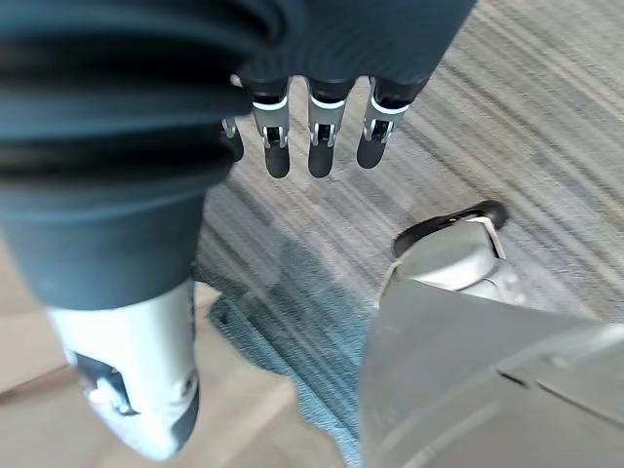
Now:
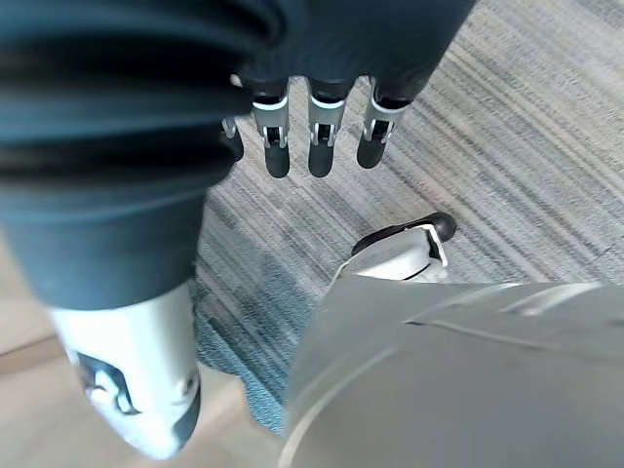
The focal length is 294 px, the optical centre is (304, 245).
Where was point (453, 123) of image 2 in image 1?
[505, 103]
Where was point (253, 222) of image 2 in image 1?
[289, 219]
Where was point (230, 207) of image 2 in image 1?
[266, 204]
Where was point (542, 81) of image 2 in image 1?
[604, 52]
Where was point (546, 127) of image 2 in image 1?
[610, 102]
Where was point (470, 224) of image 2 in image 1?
[523, 212]
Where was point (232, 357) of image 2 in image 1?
[271, 353]
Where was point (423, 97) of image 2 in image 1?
[469, 76]
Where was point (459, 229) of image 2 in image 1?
[510, 217]
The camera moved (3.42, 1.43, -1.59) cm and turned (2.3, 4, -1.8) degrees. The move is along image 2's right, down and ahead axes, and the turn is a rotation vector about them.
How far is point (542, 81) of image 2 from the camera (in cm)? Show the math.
Match in image 1: (604, 52)
Lens distortion: too large to triangulate
Estimated depth ≈ 51.7 cm
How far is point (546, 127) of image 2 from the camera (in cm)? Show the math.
Match in image 1: (610, 102)
Lens distortion: too large to triangulate
Estimated depth ≈ 51.5 cm
